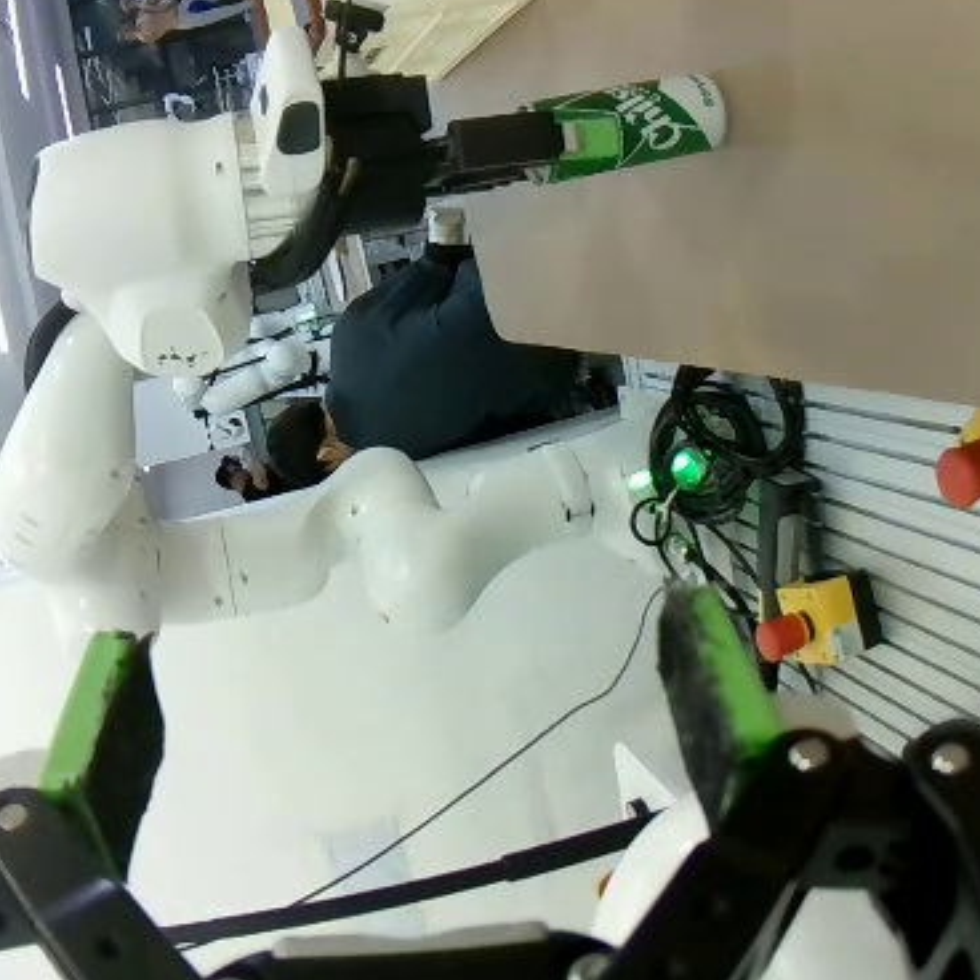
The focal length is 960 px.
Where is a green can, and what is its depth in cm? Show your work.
Pixel: (648, 121)
Edges: (620, 87), (636, 165)
Size in the image = √((636 − 620)² + (165 − 87)²) = 80 px
True size ≈ 5.1 cm
Depth = focal length × true size ÷ size in the image = 960 × 5.1 ÷ 80 = 61.2 cm
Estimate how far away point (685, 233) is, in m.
0.692
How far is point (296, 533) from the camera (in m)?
0.994
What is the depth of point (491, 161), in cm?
53.6
